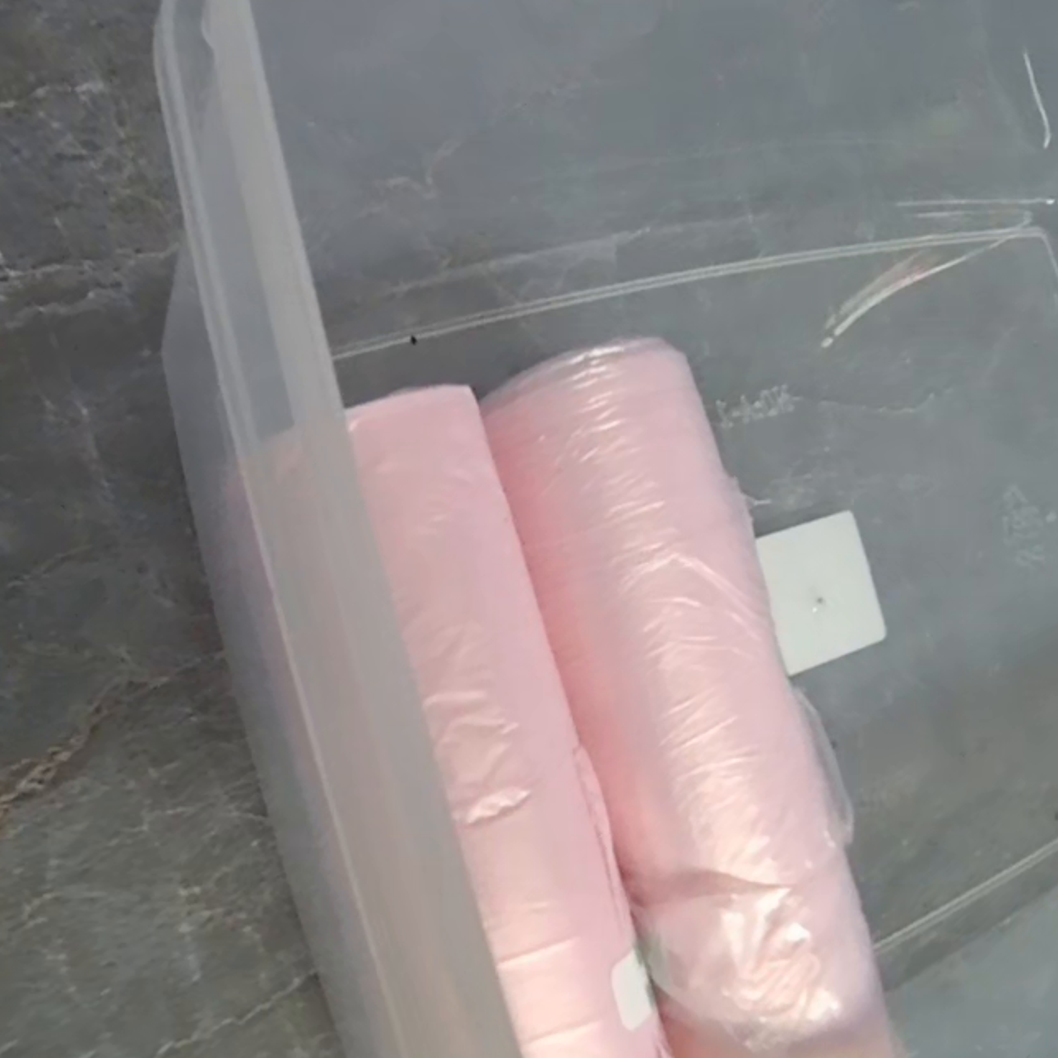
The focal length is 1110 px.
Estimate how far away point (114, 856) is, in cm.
19.2
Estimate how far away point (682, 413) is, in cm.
19.4
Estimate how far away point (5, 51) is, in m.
0.201
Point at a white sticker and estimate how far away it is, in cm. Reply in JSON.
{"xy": [828, 617], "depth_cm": 26.3}
